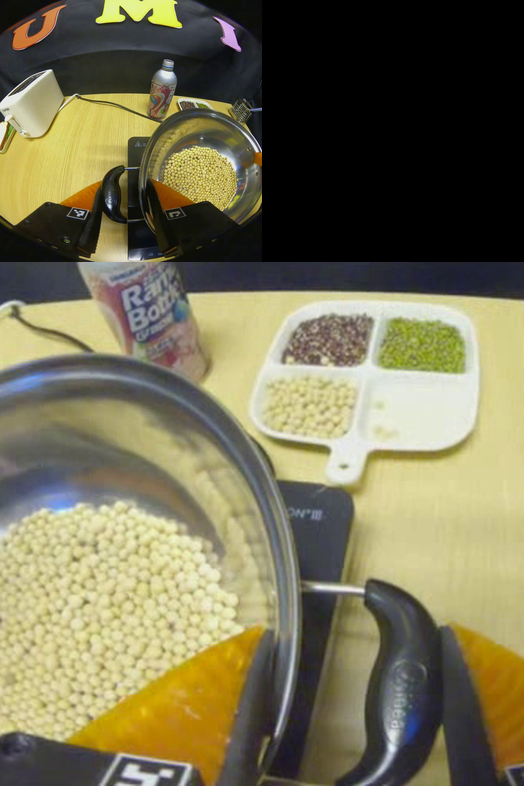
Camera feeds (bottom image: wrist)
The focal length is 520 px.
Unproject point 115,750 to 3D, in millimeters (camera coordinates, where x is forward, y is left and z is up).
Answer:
(88, 30, -51)

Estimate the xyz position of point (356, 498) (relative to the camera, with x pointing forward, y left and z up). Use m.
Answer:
(0.293, -0.054, 0.017)

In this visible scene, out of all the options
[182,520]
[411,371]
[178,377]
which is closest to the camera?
[178,377]

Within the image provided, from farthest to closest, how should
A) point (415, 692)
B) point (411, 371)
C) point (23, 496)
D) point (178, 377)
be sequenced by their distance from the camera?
point (411, 371) > point (23, 496) > point (178, 377) > point (415, 692)

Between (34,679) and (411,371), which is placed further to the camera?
(411,371)

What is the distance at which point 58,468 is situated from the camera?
0.807ft

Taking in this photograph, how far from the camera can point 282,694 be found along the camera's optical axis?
0.123m

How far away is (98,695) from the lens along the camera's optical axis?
0.643 feet

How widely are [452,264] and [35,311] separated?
50.0cm

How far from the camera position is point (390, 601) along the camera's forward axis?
0.448 feet

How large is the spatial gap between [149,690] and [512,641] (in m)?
0.188

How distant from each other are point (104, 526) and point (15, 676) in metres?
0.096

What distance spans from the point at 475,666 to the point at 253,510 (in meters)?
0.087

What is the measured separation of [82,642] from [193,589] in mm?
59

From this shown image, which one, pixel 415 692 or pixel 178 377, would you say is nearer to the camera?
pixel 415 692

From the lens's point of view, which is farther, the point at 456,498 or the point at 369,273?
the point at 369,273

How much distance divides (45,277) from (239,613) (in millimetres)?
661

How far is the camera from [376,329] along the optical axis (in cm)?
35.3

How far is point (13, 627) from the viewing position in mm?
224

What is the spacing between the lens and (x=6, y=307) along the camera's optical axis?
0.545 meters

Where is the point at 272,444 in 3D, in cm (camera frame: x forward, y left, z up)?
(33.0, -0.6, 5.9)

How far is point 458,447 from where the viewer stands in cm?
29.2

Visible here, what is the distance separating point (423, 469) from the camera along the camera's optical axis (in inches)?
11.46
